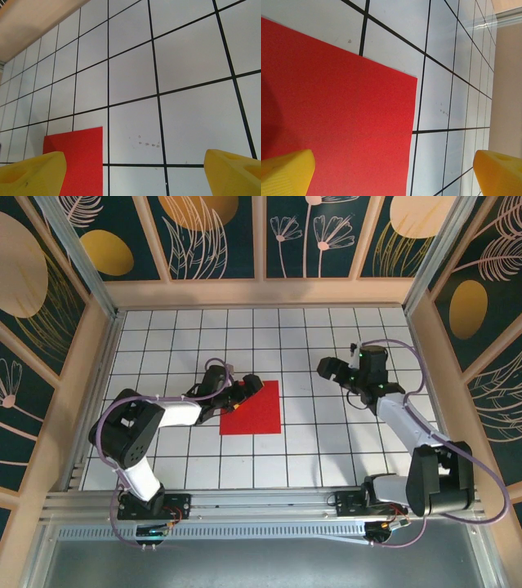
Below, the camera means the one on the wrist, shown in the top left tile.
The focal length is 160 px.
- Checking alignment with the paper near (77, 159): does the arm go left or right?
= left
- Robot self-check: advance 30 centimetres in gripper direction; still short of the paper near (77, 159)? (Y/N)
= N
